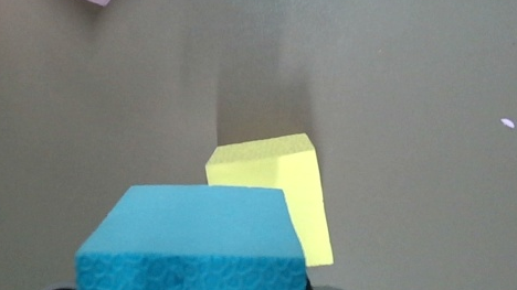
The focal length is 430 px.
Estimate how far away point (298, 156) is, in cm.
22.5
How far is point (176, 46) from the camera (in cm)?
28.2
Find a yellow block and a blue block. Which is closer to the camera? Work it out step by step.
Yellow block: pixel (282, 163), depth ≈ 22.6 cm
Blue block: pixel (190, 274), depth ≈ 10.6 cm
Depths: 10.6 < 22.6
Closer to the camera: blue block
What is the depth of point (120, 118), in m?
0.29
